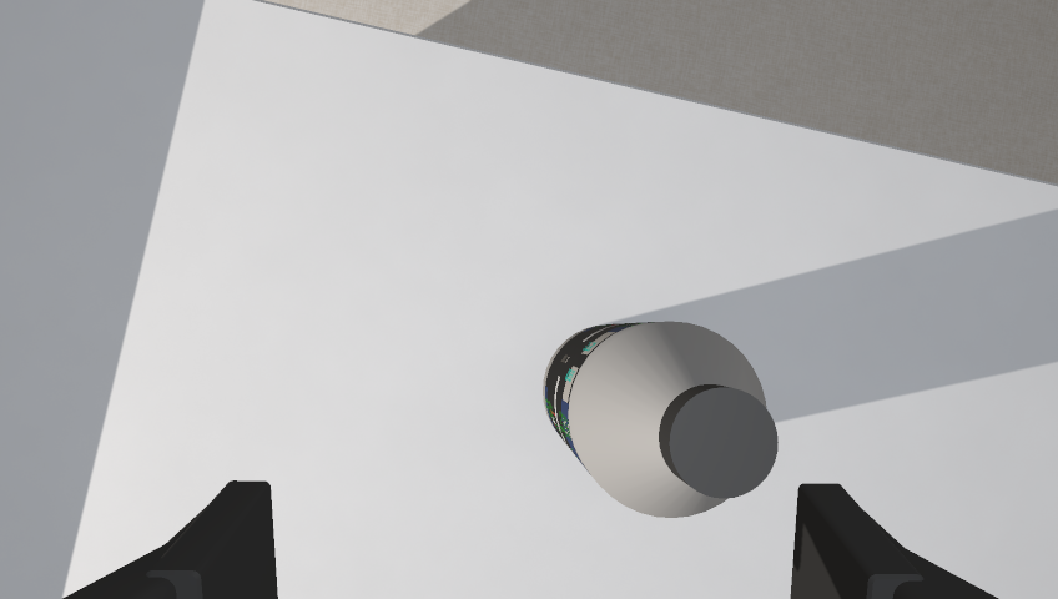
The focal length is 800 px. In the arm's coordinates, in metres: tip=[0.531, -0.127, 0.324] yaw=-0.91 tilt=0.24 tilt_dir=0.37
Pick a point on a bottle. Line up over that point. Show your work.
Bottle: at (641, 414)
Spot straight below the gripper: (497, 408)
Gap right in the picture ≈ 0.040 m
Gap up in the picture ≈ 0.014 m
Picture right, in the arm's axes = (cos(yaw), sin(yaw)) = (cos(-0.91), sin(-0.91)) = (0.614, -0.790)
Picture up, in the arm's axes = (-sin(yaw), cos(yaw)) = (0.790, 0.614)
Move = gap right · picture right + gap up · picture up = 0.040 · (0.614, -0.790) + 0.014 · (0.790, 0.614) = (0.036, -0.023) m
Target = tip + move = (0.531, -0.127) + (0.036, -0.023) = (0.567, -0.150) m
Distance to move = √(0.036² + (-0.023)²) = 0.043 m
Lined up to begin with (within 0.02 m)? 0.043 ≥ 0.02, so no
